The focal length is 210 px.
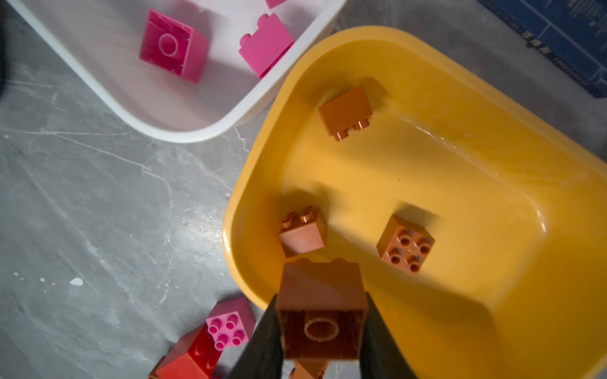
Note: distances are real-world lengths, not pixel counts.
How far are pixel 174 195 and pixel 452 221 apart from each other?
9.70 inches

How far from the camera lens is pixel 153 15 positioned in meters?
0.140

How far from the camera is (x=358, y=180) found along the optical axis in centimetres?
17.9

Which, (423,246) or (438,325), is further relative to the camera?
(438,325)

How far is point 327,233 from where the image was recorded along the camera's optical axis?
188 mm

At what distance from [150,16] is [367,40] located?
0.467 ft

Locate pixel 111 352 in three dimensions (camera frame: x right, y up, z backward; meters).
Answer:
(-0.215, -0.168, -0.229)

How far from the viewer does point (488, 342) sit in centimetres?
17.7

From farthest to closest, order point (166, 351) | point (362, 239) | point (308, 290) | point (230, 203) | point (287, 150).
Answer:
1. point (166, 351)
2. point (362, 239)
3. point (287, 150)
4. point (230, 203)
5. point (308, 290)

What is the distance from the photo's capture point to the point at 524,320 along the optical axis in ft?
0.543

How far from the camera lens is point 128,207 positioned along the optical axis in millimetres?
198

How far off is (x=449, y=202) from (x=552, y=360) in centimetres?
11.3

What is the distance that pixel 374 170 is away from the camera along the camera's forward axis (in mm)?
177

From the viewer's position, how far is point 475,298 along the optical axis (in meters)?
0.193

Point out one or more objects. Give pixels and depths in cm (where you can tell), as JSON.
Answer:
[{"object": "yellow bin", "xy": [443, 171], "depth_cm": 17.4}, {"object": "dark blue card", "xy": [571, 39]}, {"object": "brown brick", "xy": [320, 292], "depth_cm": 7.6}]

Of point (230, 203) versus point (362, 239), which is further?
point (362, 239)

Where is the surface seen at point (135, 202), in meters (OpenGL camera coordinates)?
(-0.163, -0.015, -0.197)

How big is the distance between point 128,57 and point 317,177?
147 millimetres
